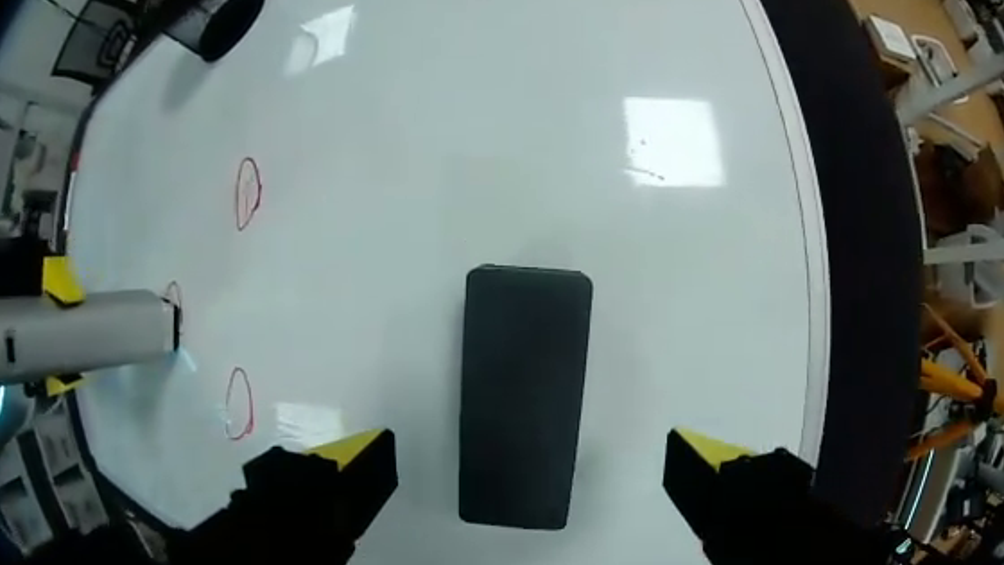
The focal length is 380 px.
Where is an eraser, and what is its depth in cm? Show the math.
Position in the image: (527, 391)
Edge pixels: (462, 392), (582, 402)
Span in pixels = √((582 - 462)² + (402 - 392)²) = 120 px
Real span ≈ 4.5 cm
Depth = focal length · real span / span in pixels = 380 · 4.5 / 120 = 14.2 cm
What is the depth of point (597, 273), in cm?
17.3
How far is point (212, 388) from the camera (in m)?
0.199
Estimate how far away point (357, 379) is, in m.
0.186
